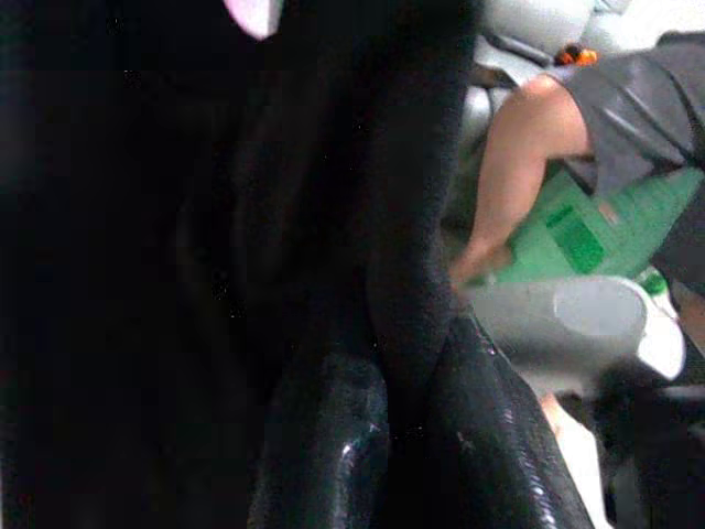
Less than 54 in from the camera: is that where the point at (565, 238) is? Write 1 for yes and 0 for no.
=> 1
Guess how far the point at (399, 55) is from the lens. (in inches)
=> 2.3
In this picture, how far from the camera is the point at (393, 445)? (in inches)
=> 2.5
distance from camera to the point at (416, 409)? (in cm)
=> 6.4
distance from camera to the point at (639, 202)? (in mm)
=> 907
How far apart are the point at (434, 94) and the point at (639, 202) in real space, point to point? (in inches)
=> 40.6
